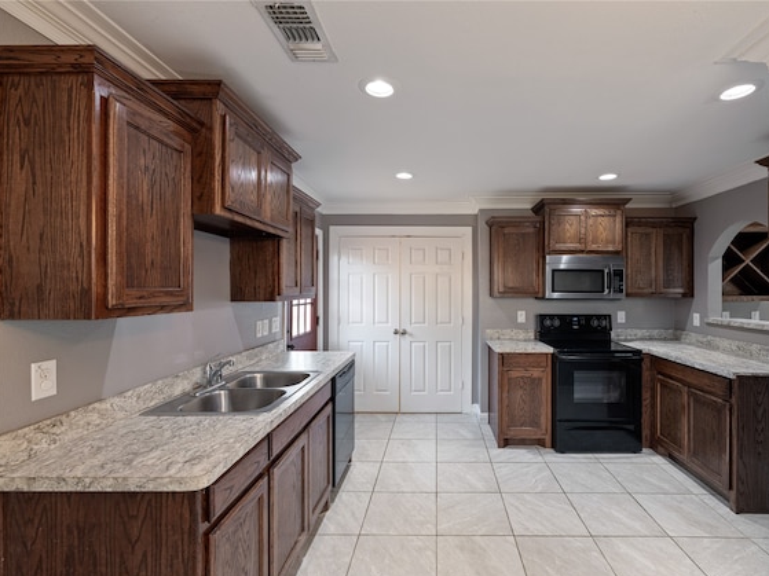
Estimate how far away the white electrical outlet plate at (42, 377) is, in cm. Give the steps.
Edges: (43, 360), (44, 398)
Physical size ≈ 12.9 cm
Size in pixels = √((44 − 43)² + (398 − 360)²) = 38 px
Focal length ≈ 390 px
Distance from the camera = focal length × physical size / size in pixels = 390 × 12.9 / 38 = 132.4 cm
